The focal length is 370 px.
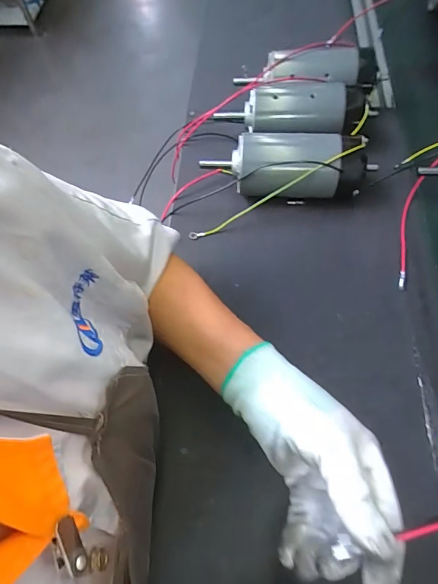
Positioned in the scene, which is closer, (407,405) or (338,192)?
(407,405)

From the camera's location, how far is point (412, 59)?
0.689 meters

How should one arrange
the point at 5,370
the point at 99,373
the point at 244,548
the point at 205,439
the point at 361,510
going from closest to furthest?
the point at 5,370 < the point at 99,373 < the point at 361,510 < the point at 244,548 < the point at 205,439

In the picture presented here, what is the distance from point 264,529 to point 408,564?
135 mm

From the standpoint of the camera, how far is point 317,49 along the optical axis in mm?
538

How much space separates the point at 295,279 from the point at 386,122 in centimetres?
33.4

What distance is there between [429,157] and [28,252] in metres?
0.529

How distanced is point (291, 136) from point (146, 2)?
7.156 ft

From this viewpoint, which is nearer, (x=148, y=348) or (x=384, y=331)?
(x=148, y=348)

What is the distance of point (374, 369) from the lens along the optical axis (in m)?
0.411

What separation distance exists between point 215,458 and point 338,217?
0.335m

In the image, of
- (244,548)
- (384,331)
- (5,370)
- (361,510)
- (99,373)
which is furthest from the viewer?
(384,331)

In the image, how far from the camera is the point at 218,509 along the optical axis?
35.6 centimetres

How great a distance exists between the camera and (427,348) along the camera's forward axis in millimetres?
412

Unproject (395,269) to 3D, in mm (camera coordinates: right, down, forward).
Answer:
(215, -28, 449)

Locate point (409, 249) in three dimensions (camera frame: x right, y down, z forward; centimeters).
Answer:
(23.9, -5.4, 46.2)

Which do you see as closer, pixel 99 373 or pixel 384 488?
pixel 99 373

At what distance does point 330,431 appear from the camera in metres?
0.256

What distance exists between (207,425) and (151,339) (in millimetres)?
119

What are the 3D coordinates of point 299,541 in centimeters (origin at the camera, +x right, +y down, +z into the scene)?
(5.8, 17.8, 26.2)

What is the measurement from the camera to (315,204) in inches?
20.03

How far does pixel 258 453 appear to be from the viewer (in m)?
0.375

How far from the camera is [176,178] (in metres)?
0.668
